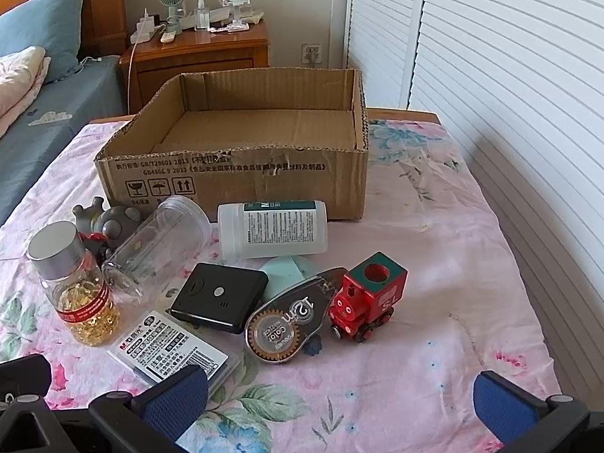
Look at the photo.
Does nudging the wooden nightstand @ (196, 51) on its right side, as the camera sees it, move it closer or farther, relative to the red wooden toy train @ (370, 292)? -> farther
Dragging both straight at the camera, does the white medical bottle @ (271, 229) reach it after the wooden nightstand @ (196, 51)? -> no
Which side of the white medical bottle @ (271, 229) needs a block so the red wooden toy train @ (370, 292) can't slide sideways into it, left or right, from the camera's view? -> right
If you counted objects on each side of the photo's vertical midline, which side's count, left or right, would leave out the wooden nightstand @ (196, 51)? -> right
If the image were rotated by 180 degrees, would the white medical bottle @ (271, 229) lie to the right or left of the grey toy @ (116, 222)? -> left
